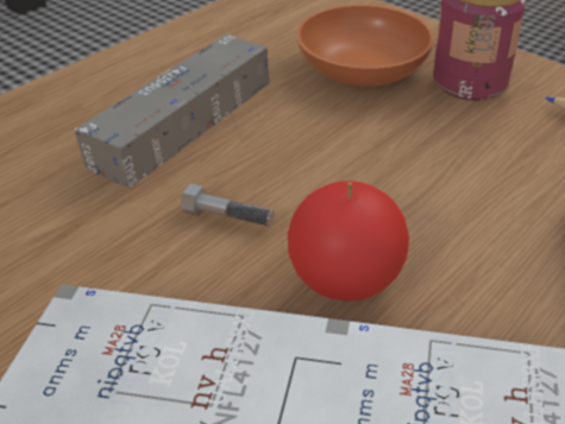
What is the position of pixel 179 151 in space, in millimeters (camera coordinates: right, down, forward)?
(-78, -46, 544)

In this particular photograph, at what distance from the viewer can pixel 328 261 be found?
380 millimetres

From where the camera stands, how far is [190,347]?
335 millimetres

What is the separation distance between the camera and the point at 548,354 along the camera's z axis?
31.9 cm

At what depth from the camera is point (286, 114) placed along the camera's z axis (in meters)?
0.581

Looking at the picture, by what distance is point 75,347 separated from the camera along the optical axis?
0.339 meters

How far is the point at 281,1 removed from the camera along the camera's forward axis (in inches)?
29.43

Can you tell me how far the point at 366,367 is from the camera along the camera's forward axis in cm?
32.0

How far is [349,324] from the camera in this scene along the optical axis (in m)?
0.340

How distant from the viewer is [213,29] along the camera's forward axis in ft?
2.304
